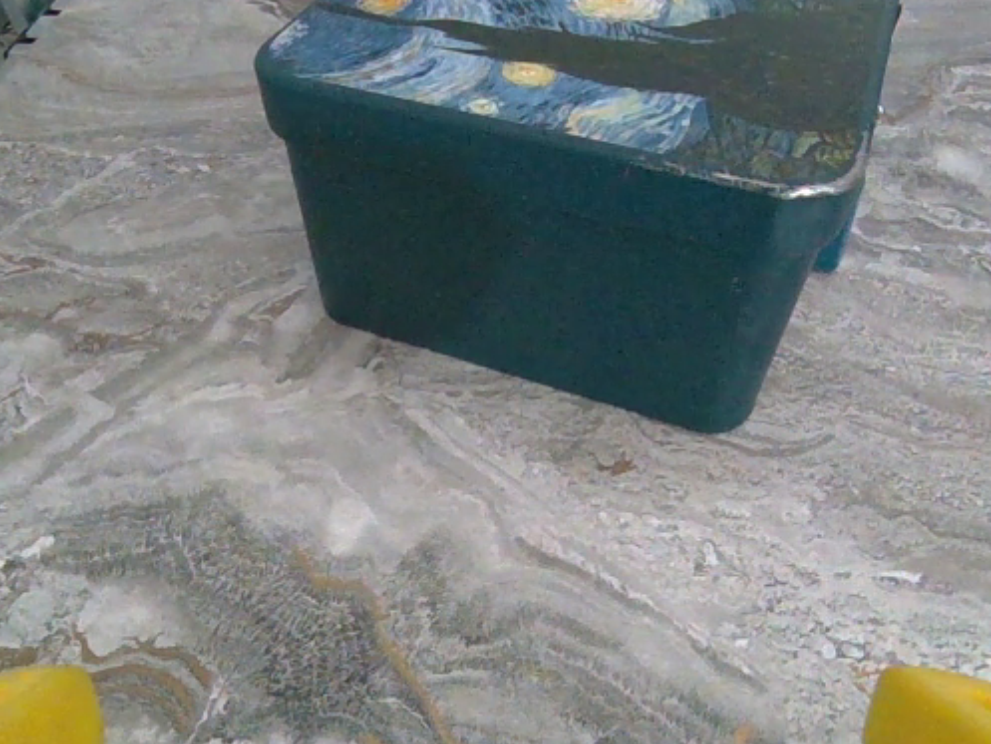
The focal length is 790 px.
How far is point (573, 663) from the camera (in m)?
0.16
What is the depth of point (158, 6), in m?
0.36
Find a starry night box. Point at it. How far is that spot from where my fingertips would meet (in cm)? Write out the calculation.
Where the fingertips would meet: at (479, 712), depth ≈ 9.3 cm
Starry night box: at (581, 152), depth ≈ 15.0 cm
Ahead = object depth - fingertip depth = 15.0 - 9.3 = 5.7 cm
Right of the fingertips ≈ 2.0 cm
Down from the fingertips ≈ -8.6 cm
Total distance = sqrt(ahead^2 + right^2 + down^2) = sqrt(5.7^2 + 2.0^2 + (-8.6)^2) = 10.5 cm
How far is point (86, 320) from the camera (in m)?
0.23
